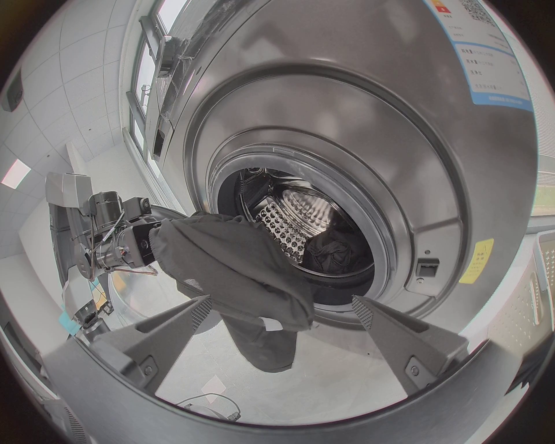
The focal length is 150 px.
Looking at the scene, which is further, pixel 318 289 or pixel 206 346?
pixel 206 346

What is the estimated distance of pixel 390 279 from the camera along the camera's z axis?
13.7 centimetres

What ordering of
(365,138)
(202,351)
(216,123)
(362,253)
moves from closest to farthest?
(365,138) < (216,123) < (362,253) < (202,351)

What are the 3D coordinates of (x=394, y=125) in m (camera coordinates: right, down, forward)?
(0.071, -0.059, 0.067)

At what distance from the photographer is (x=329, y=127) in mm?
95

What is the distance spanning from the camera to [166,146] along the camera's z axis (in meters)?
0.234

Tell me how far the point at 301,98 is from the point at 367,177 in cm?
7.7

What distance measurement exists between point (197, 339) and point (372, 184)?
1000mm

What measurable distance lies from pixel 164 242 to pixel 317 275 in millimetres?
321

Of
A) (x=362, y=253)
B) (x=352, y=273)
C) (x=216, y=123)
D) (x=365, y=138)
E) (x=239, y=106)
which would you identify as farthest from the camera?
(x=362, y=253)

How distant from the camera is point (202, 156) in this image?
204 mm

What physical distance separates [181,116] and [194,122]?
0.094 ft

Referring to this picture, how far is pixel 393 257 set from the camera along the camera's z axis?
4.76 inches

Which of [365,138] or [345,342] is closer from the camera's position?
[365,138]

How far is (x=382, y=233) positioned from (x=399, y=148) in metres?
0.073

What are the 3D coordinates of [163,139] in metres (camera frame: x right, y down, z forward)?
(-0.223, -0.161, 0.225)

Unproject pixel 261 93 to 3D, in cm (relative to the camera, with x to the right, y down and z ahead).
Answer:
(-1.4, -10.7, 10.1)

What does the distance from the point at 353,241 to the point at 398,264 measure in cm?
25.3

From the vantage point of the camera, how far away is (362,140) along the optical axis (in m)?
0.087

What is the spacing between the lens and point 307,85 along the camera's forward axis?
80 millimetres

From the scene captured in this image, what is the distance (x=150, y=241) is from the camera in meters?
0.145

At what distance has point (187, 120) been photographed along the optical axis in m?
0.156

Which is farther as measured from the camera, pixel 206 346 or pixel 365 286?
pixel 206 346
